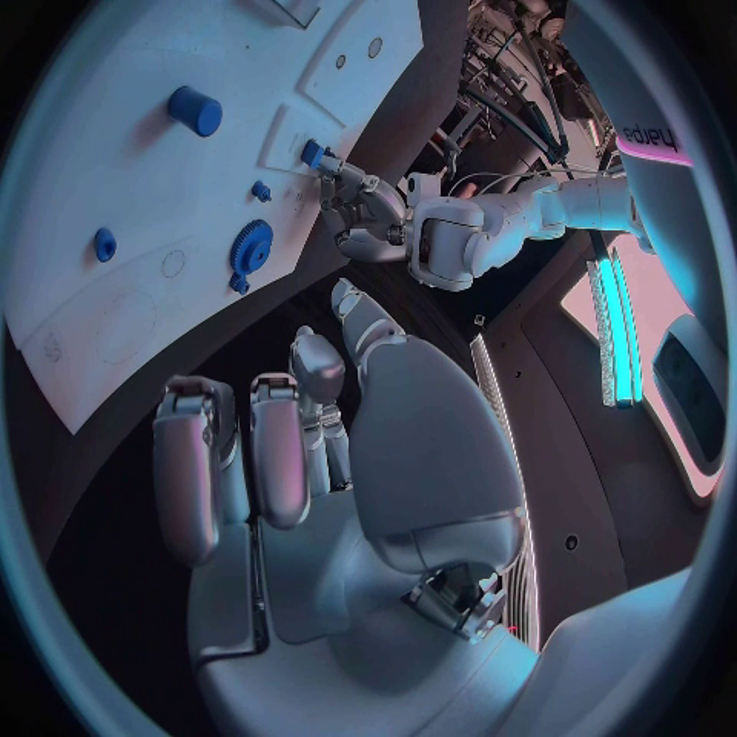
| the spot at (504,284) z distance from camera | 83.7 in |
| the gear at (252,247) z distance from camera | 8.2 in |
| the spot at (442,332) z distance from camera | 79.9 in |
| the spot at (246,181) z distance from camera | 5.9 in |
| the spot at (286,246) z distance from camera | 12.0 in |
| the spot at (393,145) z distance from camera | 14.1 in |
